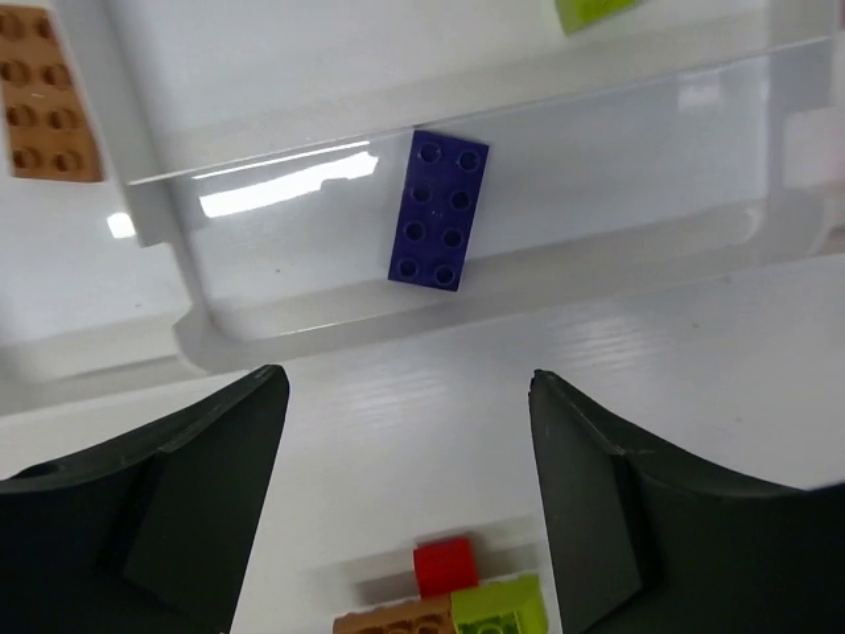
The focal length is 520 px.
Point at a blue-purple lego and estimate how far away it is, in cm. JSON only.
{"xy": [444, 175], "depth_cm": 21.4}
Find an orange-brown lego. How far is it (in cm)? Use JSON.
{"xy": [429, 614], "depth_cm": 26.6}
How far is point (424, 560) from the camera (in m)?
0.279
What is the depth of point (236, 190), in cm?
22.3
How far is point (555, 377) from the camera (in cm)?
13.4
